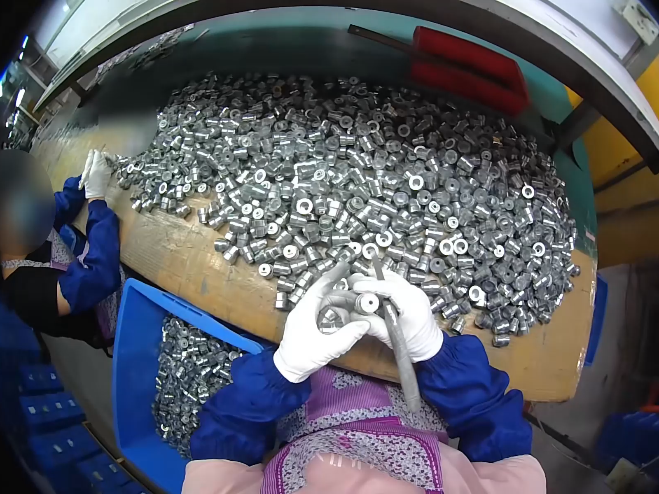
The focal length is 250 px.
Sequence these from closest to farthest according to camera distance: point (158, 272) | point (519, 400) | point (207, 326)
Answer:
1. point (519, 400)
2. point (207, 326)
3. point (158, 272)

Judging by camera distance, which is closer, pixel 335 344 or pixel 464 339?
pixel 335 344

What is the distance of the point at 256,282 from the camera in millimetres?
392

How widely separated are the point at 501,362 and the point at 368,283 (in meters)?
0.304

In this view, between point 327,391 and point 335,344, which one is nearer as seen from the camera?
point 335,344

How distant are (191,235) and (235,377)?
27.3 cm

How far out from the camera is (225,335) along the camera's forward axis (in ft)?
1.220

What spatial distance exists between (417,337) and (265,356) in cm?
19.4

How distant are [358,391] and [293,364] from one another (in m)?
0.196

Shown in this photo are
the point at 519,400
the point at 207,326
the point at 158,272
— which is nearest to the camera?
the point at 519,400

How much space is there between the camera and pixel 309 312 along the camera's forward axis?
0.263 metres

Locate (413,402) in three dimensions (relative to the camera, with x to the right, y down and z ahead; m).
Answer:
(0.088, 0.168, 0.223)

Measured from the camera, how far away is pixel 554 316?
31.6 centimetres

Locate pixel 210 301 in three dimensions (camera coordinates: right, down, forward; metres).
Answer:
(-0.204, 0.090, 0.391)

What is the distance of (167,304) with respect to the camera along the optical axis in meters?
0.387

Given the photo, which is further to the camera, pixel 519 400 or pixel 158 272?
pixel 158 272

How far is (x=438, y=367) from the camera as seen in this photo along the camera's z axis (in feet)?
0.893

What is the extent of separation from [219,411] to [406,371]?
0.250m

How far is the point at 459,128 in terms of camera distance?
385 mm

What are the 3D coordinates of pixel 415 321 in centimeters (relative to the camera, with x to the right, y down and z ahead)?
(9.4, 8.2, 25.9)

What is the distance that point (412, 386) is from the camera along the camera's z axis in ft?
0.761

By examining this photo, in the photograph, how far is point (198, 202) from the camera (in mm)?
442

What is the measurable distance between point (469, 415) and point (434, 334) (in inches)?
5.69
